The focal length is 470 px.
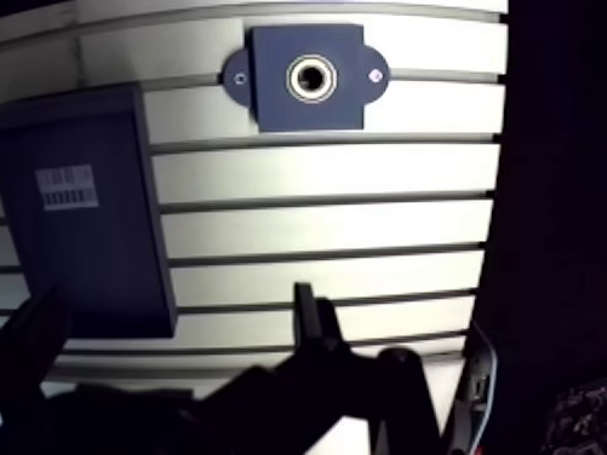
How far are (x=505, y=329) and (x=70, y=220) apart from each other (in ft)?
5.76

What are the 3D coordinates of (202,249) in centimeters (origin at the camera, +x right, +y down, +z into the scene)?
(-8.3, 1.8, 37.7)

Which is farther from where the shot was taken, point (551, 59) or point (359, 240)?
point (551, 59)

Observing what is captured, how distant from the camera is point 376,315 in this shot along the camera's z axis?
424 mm

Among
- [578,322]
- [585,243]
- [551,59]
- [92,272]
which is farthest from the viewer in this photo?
[578,322]

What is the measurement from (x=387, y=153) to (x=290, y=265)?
0.12 metres

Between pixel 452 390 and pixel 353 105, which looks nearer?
pixel 353 105

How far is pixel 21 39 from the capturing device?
290mm

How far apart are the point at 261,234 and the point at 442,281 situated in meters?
0.17

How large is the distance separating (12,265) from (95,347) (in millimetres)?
116

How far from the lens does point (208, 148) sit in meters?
0.35

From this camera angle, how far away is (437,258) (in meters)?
0.40

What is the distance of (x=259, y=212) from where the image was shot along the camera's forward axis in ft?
1.21

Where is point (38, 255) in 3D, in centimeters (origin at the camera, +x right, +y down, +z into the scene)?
(-22.8, 2.4, 35.4)

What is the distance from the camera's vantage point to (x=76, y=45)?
0.29 meters

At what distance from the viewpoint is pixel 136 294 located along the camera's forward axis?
15.13 inches

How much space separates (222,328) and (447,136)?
0.26m

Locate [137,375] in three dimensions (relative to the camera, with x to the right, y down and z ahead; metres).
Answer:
(-0.166, 0.150, 0.431)

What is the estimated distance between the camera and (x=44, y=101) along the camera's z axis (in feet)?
0.96

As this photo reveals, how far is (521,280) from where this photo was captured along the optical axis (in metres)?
1.62

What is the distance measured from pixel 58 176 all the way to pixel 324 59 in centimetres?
22.1

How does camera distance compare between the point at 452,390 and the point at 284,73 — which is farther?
the point at 452,390

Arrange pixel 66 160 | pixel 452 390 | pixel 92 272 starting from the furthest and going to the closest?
1. pixel 452 390
2. pixel 92 272
3. pixel 66 160
